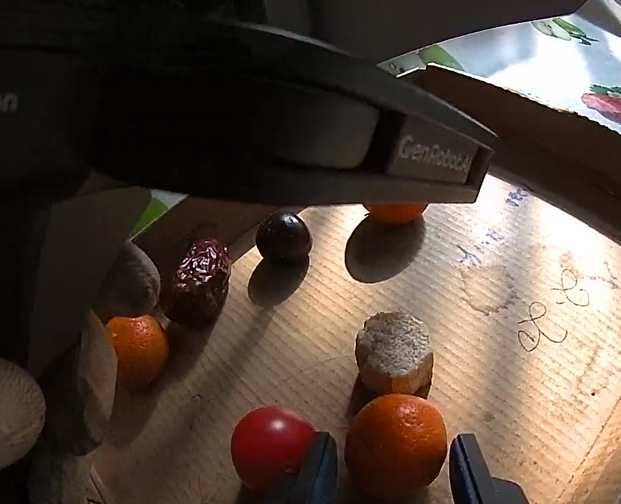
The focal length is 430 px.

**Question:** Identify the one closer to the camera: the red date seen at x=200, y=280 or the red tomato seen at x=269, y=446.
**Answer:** the red tomato

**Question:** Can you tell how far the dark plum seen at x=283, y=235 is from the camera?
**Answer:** roughly 19.4 centimeters

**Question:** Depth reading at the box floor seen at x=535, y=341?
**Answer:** roughly 14.7 centimeters

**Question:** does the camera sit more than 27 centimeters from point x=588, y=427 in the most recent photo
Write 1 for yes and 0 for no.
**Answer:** 0

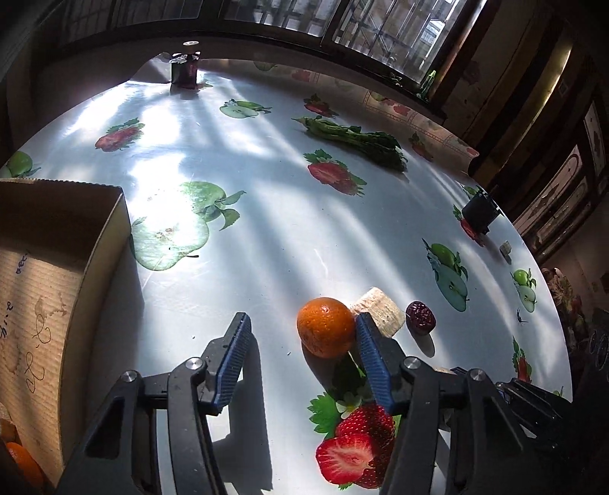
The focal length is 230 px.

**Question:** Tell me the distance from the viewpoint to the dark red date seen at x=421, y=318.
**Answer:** roughly 15.2 centimeters

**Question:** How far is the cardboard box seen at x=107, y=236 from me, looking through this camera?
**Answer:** roughly 9.2 centimeters

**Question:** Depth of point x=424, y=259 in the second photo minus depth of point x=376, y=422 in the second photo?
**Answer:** roughly 10.8 centimeters

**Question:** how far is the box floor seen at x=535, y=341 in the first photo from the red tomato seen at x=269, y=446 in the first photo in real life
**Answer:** roughly 10.8 centimeters

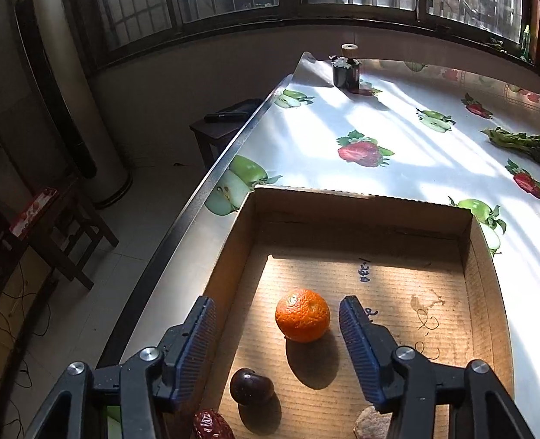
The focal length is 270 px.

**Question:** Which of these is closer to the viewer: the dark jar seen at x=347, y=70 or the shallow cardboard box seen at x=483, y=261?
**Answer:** the shallow cardboard box

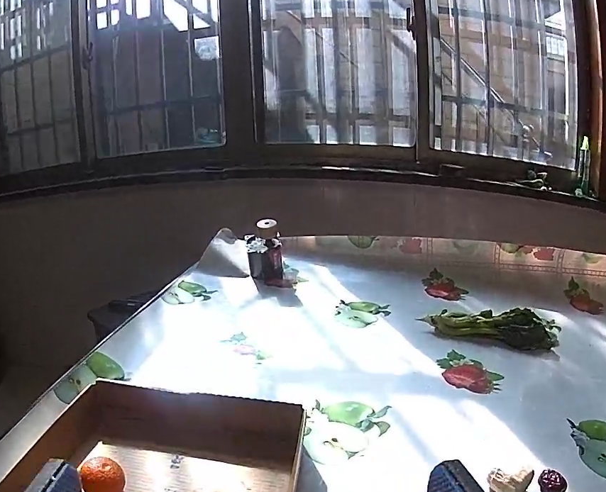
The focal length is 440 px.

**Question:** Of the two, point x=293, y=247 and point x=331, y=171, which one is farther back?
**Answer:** point x=331, y=171

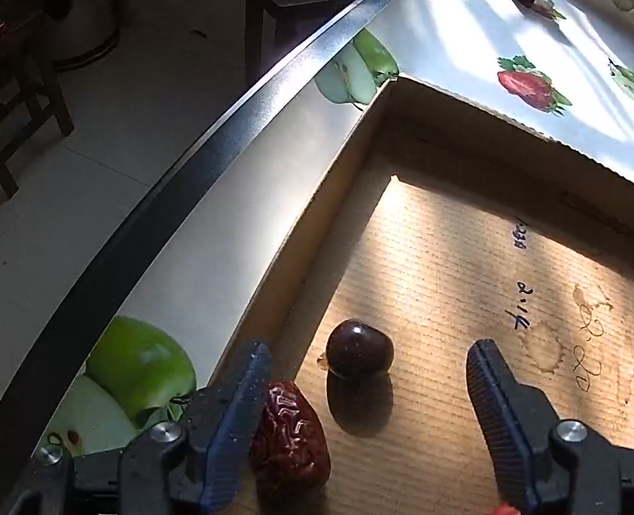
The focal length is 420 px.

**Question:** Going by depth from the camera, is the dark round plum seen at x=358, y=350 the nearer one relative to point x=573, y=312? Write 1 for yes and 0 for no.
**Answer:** 1

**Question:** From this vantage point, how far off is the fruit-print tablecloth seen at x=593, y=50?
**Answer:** roughly 39.8 centimeters

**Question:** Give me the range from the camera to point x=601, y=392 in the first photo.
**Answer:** roughly 12.6 centimeters

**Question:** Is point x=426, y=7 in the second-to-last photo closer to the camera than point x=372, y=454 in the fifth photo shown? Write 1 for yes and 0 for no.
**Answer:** 0

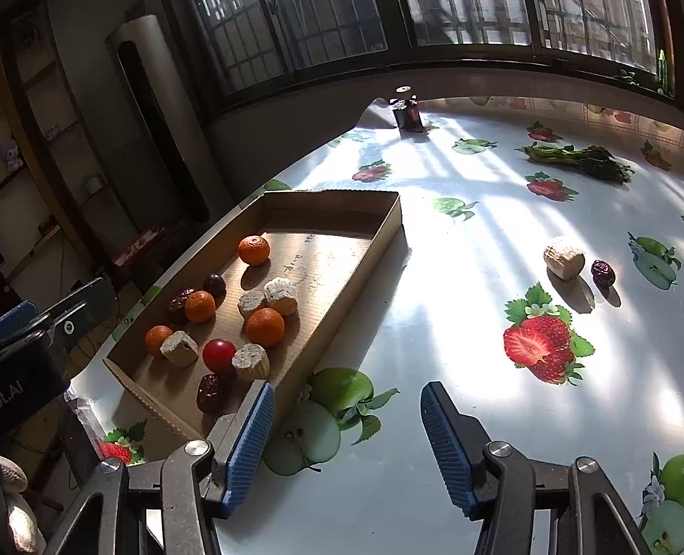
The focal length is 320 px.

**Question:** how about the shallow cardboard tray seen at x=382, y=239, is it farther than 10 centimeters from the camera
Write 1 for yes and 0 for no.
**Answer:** 1

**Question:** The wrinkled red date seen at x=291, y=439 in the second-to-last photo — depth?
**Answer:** roughly 13.5 centimeters

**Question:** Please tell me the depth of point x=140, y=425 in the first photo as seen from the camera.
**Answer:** roughly 16.2 centimeters

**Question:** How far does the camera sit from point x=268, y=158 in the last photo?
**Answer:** roughly 181.9 centimeters

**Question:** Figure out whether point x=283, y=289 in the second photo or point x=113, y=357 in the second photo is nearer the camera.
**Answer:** point x=113, y=357 in the second photo

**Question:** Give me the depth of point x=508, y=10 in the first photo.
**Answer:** roughly 114.0 centimeters

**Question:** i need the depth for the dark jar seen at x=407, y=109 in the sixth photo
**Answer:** roughly 60.5 centimeters

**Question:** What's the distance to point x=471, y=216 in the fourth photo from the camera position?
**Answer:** roughly 132.8 centimeters

